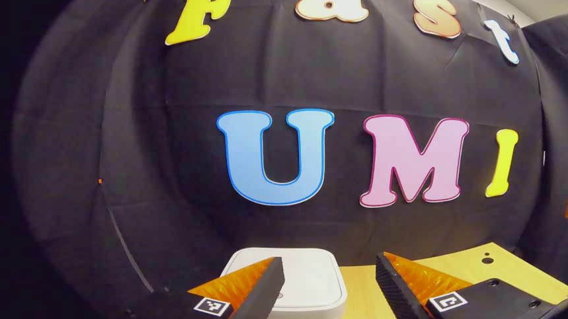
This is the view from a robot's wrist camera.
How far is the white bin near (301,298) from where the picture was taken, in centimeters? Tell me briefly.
Seen from the camera, the white bin near (301,298) lies at a depth of 26.4 cm.
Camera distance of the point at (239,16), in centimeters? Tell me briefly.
The depth of the point at (239,16) is 53.5 cm.
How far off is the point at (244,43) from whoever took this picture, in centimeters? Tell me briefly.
In camera coordinates, the point at (244,43) has a depth of 54.9 cm.
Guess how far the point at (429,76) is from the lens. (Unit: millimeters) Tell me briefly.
The camera sees the point at (429,76) at a depth of 487 mm.
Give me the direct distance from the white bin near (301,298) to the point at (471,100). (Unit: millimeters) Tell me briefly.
As the crow flies, the white bin near (301,298) to the point at (471,100) is 788 mm.
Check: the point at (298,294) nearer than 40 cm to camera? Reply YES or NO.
YES.
